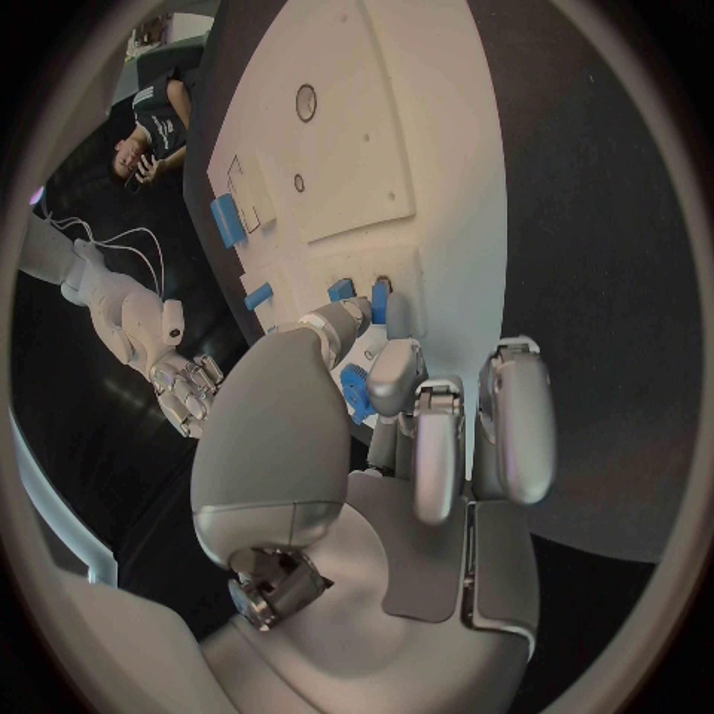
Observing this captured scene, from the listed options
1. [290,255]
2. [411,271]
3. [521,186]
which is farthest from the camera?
[290,255]

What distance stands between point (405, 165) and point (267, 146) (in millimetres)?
141

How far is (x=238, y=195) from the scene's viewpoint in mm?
181

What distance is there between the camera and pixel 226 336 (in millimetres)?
1132

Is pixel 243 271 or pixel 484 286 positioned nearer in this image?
pixel 484 286

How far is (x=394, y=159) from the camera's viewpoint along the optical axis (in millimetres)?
88

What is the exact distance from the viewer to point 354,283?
0.517 ft

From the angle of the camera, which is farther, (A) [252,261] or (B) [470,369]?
(A) [252,261]

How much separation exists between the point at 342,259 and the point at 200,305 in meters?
1.208

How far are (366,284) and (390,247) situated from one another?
0.034m

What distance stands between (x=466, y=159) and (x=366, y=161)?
5.6 cm

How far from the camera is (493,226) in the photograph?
0.269 feet

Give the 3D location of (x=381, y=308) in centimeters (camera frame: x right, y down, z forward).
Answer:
(1.4, -2.6, 13.4)

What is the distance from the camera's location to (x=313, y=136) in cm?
10.4

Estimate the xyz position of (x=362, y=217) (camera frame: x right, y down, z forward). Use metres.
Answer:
(0.001, -0.073, 0.120)

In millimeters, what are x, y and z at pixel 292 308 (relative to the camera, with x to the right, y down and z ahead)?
(-91, -52, 259)

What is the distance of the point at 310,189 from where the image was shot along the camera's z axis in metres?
0.132

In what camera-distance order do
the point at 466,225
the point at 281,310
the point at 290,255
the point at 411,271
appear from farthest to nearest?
the point at 281,310
the point at 290,255
the point at 411,271
the point at 466,225

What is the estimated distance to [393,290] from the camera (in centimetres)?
13.8

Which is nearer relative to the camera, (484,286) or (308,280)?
(484,286)

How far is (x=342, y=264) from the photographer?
155 millimetres

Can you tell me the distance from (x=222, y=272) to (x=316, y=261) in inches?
17.51

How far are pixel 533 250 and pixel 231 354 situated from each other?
4.777 feet
